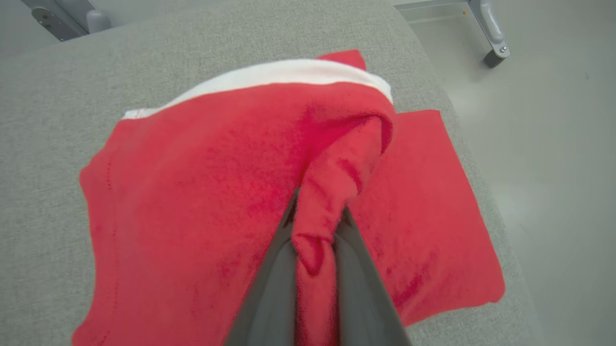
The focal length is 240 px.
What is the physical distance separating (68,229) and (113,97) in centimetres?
10.1

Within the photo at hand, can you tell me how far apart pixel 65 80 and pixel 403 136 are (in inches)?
10.82

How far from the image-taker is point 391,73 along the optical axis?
0.201 m

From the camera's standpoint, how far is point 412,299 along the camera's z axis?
0.474ft

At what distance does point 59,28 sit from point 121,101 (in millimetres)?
488

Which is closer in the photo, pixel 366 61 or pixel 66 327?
pixel 66 327

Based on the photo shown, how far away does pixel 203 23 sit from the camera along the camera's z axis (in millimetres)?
201

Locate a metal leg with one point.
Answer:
(491,33)

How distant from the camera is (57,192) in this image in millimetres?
157

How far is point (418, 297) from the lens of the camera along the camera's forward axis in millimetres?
145

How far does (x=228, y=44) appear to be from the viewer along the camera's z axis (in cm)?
19.6

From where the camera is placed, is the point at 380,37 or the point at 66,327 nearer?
the point at 66,327

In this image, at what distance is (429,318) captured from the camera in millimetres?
163

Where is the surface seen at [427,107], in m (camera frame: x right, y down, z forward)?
(0.100, -0.053, 0.194)

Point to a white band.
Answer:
(269, 72)

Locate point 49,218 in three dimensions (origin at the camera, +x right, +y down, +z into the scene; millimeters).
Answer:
(-174, 32, 152)

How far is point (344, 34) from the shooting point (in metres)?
0.210

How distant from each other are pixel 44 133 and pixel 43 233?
0.077m

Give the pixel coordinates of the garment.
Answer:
[192, 192]

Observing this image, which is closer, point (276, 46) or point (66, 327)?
point (66, 327)
